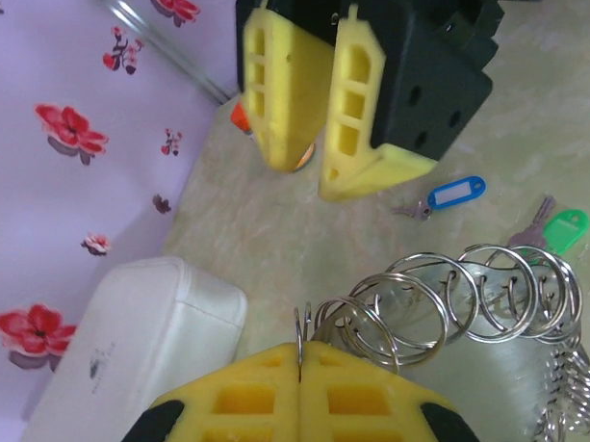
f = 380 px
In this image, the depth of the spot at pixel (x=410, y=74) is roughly 4.1 inches.
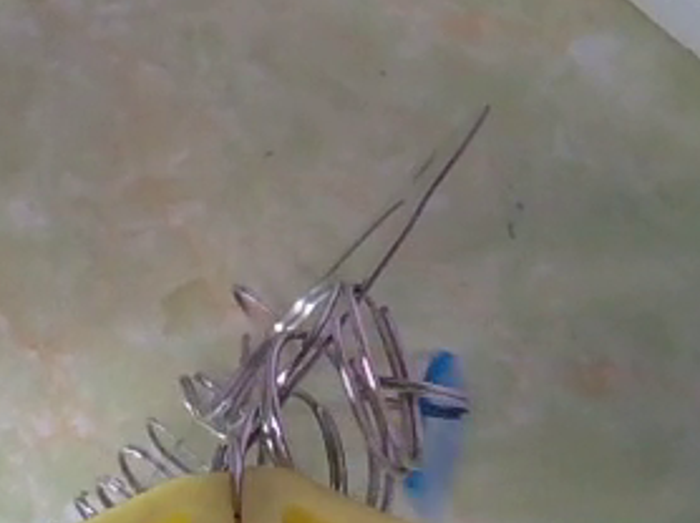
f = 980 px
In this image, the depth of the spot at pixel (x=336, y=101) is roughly 12.8 inches.
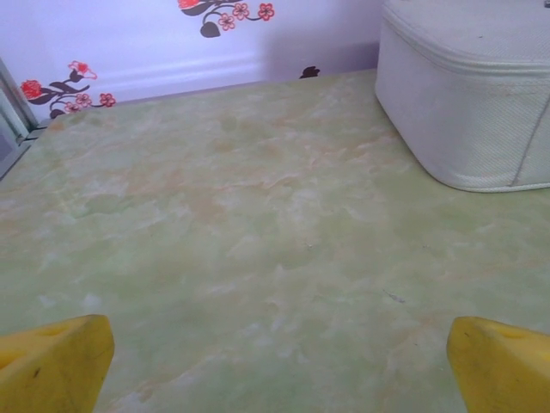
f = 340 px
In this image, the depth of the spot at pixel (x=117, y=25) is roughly 16.3 inches.
